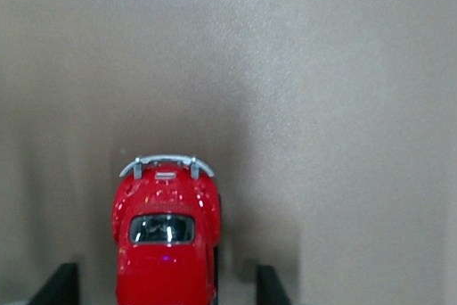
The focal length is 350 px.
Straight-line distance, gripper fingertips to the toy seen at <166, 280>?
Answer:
My estimate: 49 millimeters.
